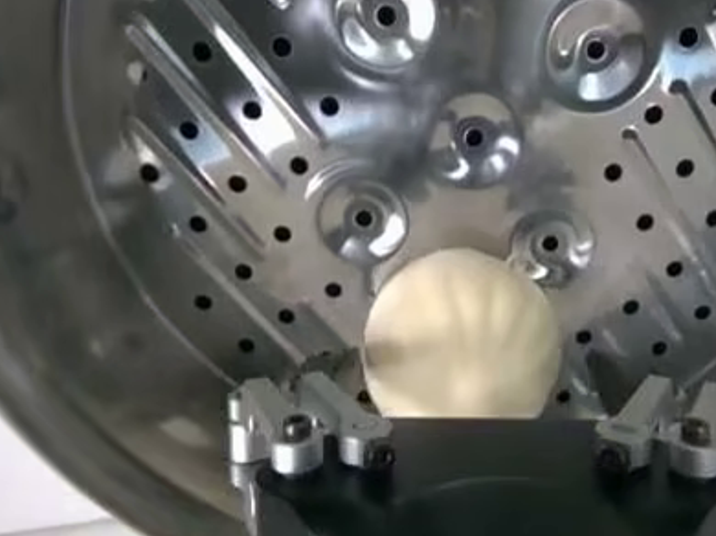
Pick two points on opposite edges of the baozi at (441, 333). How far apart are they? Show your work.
Real size ≈ 7.9 cm
Opposite edges: (364, 333), (559, 333)
Size in the image = 559 − 364 = 195 px
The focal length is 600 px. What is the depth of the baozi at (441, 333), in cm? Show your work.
Depth = focal length × real size / size in the image = 600 × 7.9 / 195 = 24.3 cm
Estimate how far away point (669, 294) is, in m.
0.24
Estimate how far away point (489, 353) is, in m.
0.23
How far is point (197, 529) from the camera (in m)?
0.19
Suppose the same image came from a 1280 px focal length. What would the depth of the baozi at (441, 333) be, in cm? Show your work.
Depth = focal length × real size / size in the image = 1280 × 7.9 / 195 = 51.9 cm
